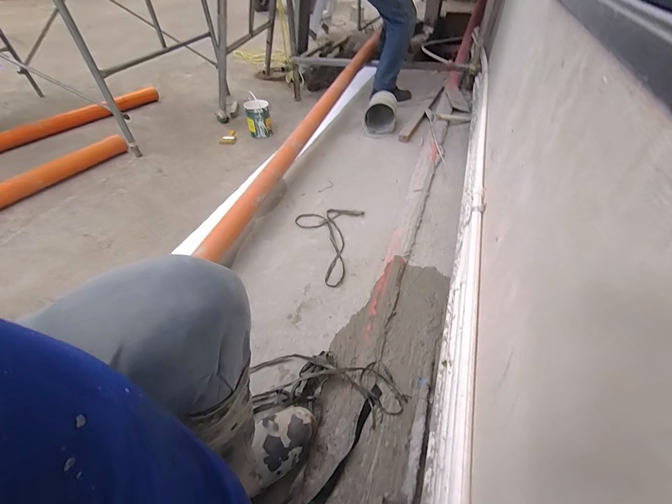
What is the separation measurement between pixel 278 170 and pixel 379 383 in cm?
95.1

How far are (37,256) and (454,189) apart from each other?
1954 mm

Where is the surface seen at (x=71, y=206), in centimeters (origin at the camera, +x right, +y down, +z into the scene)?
(-141.3, -24.4, 165.4)

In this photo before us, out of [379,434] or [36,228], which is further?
[36,228]

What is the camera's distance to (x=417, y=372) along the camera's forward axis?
79.3 centimetres

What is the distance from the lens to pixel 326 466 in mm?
661

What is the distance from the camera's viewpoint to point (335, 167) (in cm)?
156.1

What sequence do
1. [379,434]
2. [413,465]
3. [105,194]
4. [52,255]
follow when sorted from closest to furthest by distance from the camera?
[413,465] < [379,434] < [52,255] < [105,194]

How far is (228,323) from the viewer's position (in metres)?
0.39

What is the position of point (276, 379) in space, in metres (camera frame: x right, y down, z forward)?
(-0.153, 0.326, 0.798)

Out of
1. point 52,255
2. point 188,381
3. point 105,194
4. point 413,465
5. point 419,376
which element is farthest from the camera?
point 105,194

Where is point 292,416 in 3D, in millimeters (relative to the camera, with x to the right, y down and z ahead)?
(-94, 355, 671)

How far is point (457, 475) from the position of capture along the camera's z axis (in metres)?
0.43

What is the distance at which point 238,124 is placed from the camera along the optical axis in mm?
2583

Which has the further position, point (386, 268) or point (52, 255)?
point (52, 255)

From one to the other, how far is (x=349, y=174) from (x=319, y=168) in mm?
169

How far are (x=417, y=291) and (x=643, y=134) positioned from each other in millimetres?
795

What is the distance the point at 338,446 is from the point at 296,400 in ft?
0.45

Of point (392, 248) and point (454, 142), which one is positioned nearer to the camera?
point (392, 248)

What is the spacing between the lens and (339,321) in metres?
0.91

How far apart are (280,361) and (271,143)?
6.340ft

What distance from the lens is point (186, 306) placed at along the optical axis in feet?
1.15

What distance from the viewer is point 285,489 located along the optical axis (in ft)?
2.02
